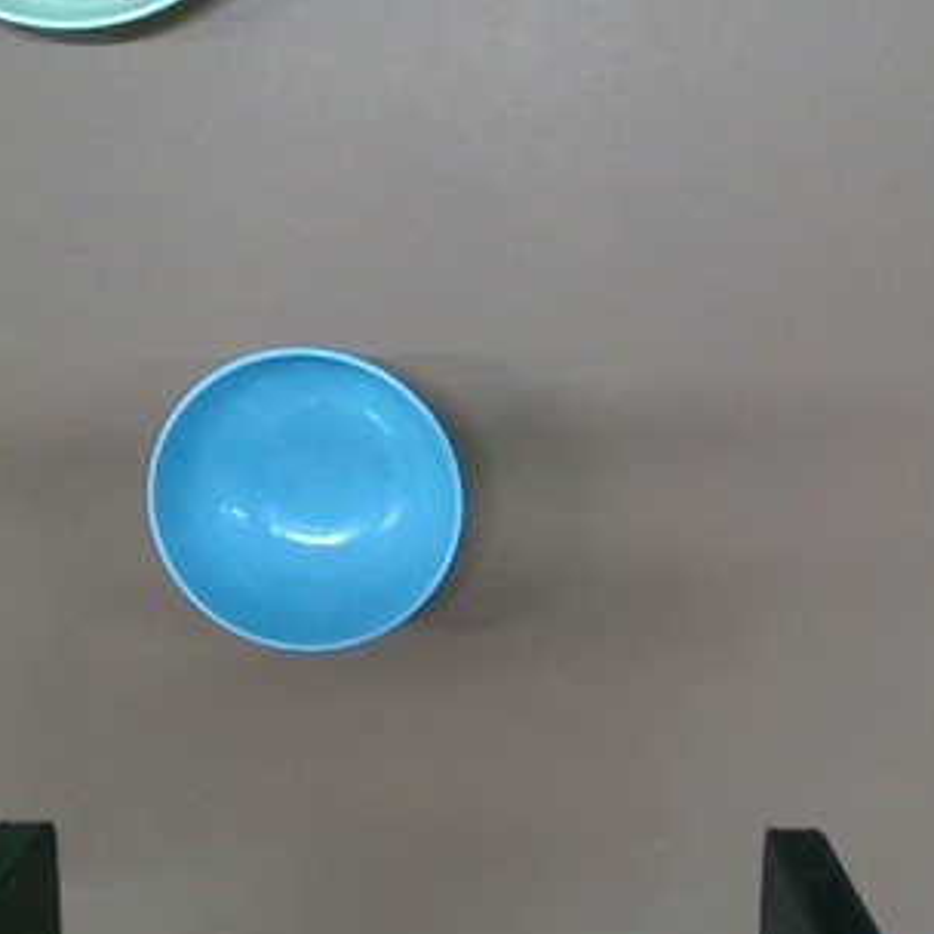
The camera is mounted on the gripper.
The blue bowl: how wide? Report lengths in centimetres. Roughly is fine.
14 centimetres, roughly.
